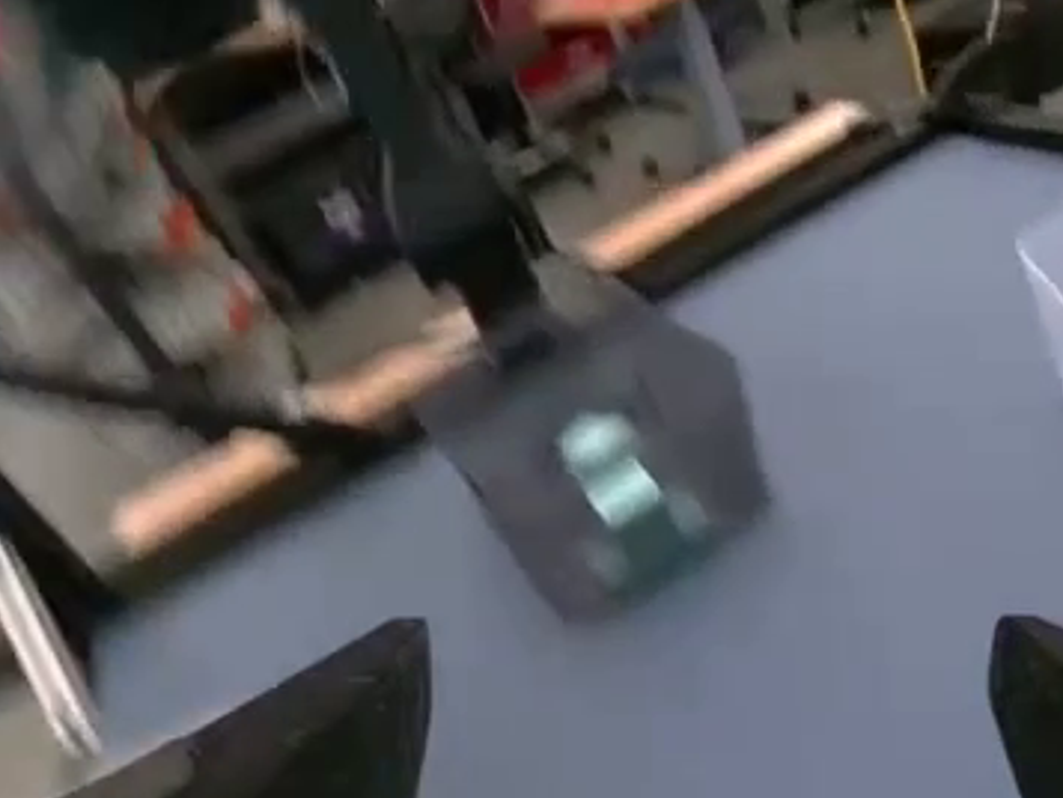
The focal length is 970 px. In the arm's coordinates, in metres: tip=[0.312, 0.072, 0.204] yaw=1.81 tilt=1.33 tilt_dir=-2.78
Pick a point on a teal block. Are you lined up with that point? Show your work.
Teal block: pixel (617, 492)
Where the gripper would land if lowered vertically: below the image
Offset right in the image ~ -0.087 m
Offset up in the image ~ 0.272 m
Image right, in the arm's axes = (cos(yaw), sin(yaw)) = (cos(1.81), sin(1.81)) = (-0.237, 0.972)
Image up, in the arm's axes = (-sin(yaw), cos(yaw)) = (-0.972, -0.237)
Move = offset right * image right + offset up * image up = -0.087 * (-0.237, 0.972) + 0.272 * (-0.972, -0.237) = (-0.244, -0.149) m
New position = tip + move = (0.312, 0.072) + (-0.244, -0.149) = (0.068, -0.077) m
Length of the move = sqrt((-0.244)**2 + (-0.149)**2) = 0.286 m
Lined up (within 0.02 m)? 0.286 >= 0.02, so no
